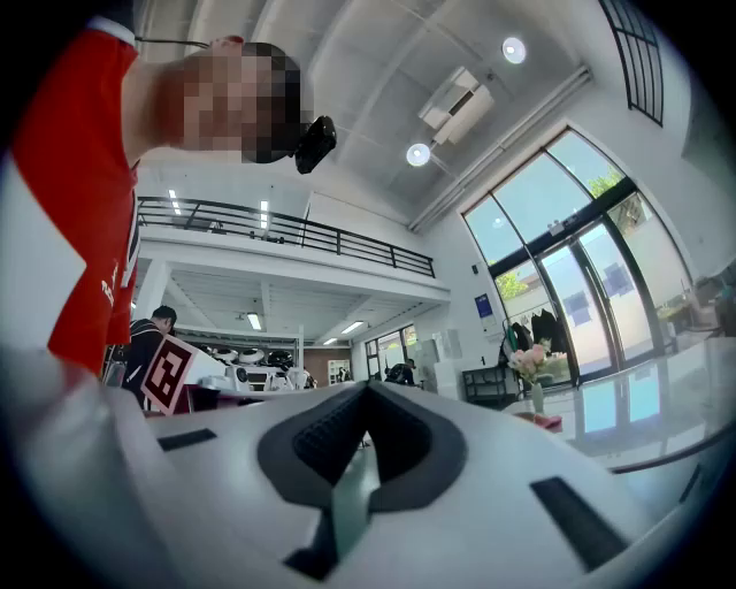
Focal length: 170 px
Q1. Which of these two is further from the camera: the surface at (365, 350), the surface at (526, 347)? Tell me briefly.
A1. The surface at (365, 350) is more distant.

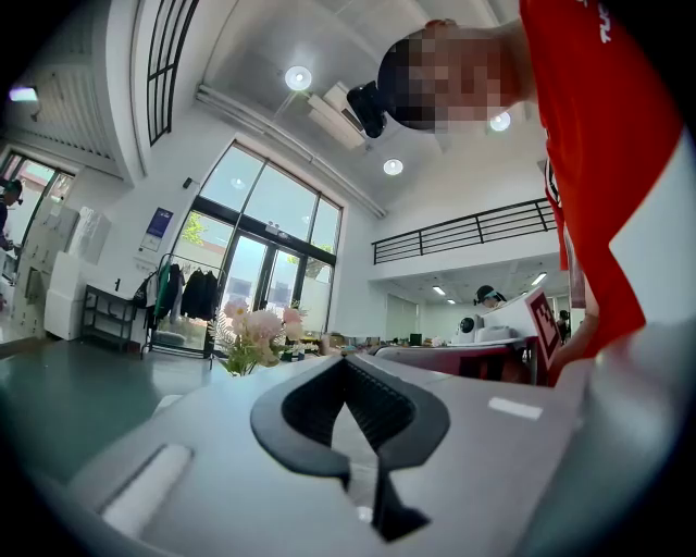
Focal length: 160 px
Q2. Which of these two is further from the camera: the surface at (199, 314), the surface at (406, 215)? Tell me briefly.
A2. The surface at (406, 215) is more distant.

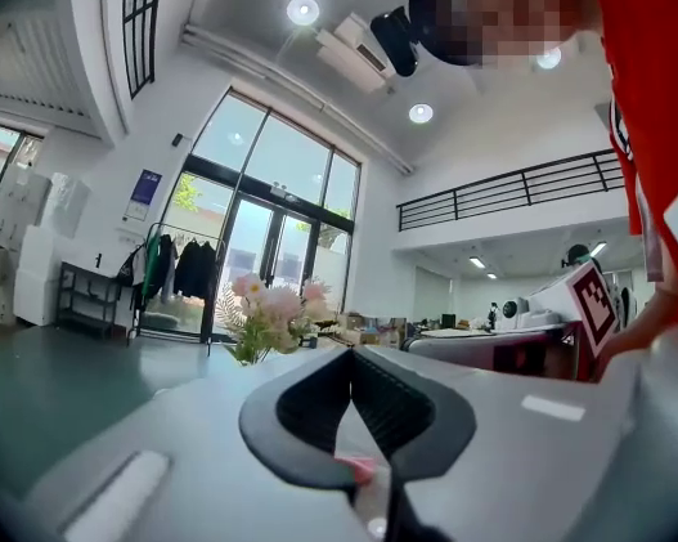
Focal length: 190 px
Q3. Which of these two is further from the camera: the surface at (215, 241), the surface at (341, 99)? Tell me briefly.
A3. The surface at (341, 99) is more distant.

